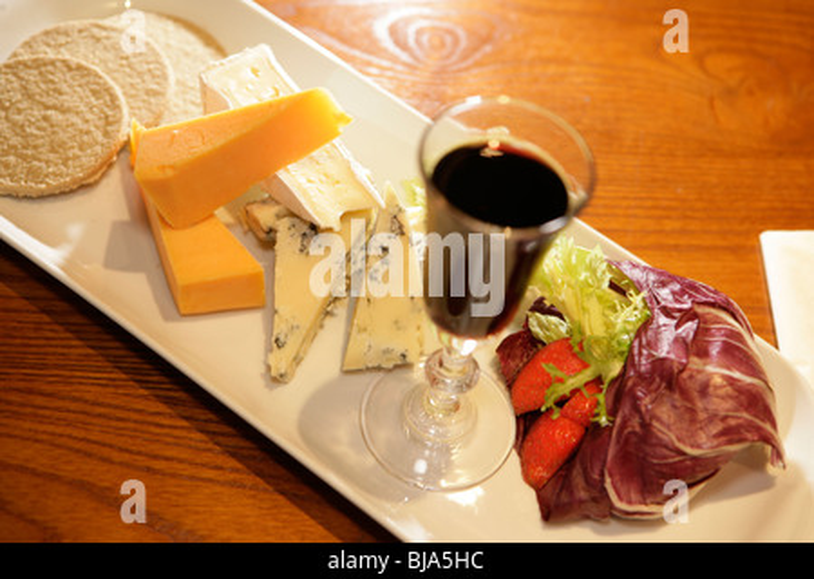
<question>how long is the oatcake cracker @ x=113, y=62
Tell me briefly.</question>
<answer>close to 6.7 centimetres</answer>
<question>how far is the orange cheddar cheese wedge @ x=230, y=152 from the radicchio leaf @ x=670, y=406 in real life
Tell me briefly.</question>
<answer>Around 21.2 centimetres, point to point.</answer>
<question>I need the width of the white soft cheese slice @ x=306, y=176. Tell me briefly.</question>
<answer>4.0 centimetres</answer>
<question>I'd like to know the width of the orange cheddar cheese wedge @ x=230, y=152. Tell me briefly.</question>
<answer>Around 3.6 centimetres, I'd say.</answer>
<question>Let's figure out how wide the radicchio leaf @ x=670, y=406 is. Tell me briefly.</question>
<answer>About 9.8 centimetres across.</answer>
